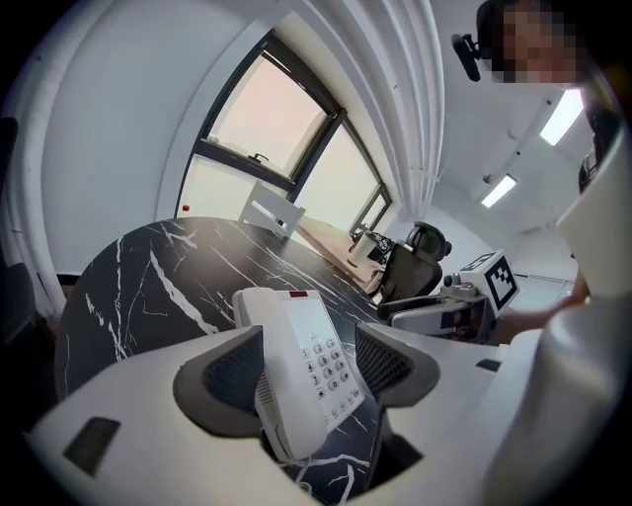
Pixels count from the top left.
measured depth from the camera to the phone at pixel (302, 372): 5.1in
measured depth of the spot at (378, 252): 44.9in
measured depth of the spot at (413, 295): 27.5in
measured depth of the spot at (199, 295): 8.1in
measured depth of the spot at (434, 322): 5.0in
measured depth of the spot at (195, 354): 1.9in
